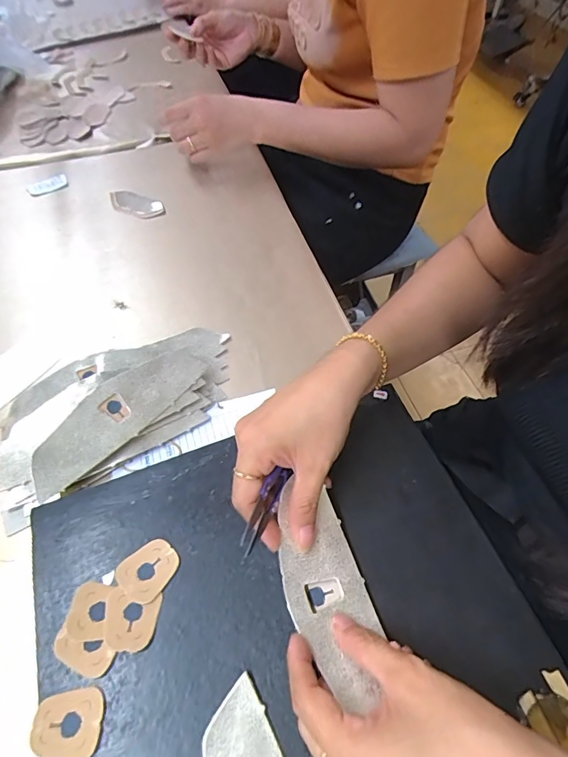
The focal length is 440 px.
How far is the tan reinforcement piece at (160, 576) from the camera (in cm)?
30.0
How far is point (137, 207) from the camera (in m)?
0.574
